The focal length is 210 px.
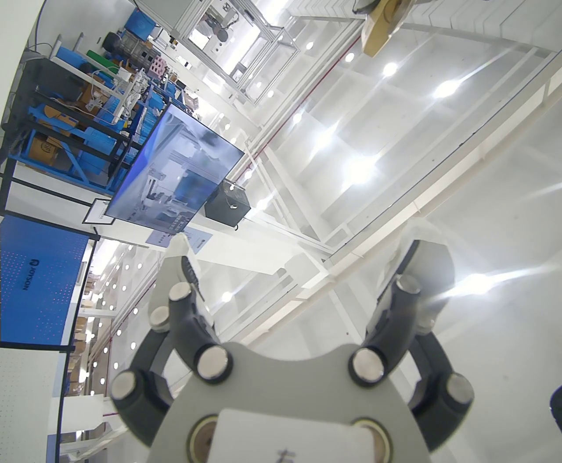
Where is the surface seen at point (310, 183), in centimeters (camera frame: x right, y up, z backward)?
(47.5, 79.1, -430.0)

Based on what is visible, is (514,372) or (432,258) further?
(514,372)

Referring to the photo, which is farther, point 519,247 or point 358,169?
point 358,169

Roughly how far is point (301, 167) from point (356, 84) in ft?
6.279

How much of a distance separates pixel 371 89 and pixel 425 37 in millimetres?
1187

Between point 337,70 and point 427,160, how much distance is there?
9.593ft

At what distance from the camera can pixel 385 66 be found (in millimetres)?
3783

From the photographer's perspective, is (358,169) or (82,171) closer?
(82,171)

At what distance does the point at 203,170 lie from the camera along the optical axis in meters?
2.098

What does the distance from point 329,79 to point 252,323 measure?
17.667ft

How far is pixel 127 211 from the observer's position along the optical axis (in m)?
2.110

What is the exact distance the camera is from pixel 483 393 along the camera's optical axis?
218.5 centimetres

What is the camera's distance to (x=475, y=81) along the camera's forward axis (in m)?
2.827

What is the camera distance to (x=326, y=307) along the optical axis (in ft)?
12.445

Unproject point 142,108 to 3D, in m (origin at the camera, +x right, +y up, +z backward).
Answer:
(-1.960, 1.524, -2.680)

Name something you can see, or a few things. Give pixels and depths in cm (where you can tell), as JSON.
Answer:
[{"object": "large screen", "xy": [176, 176], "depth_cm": 203.9}, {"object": "padlock", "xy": [376, 31]}]

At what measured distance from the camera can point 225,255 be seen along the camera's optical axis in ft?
12.208

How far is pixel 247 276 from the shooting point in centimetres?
456.5
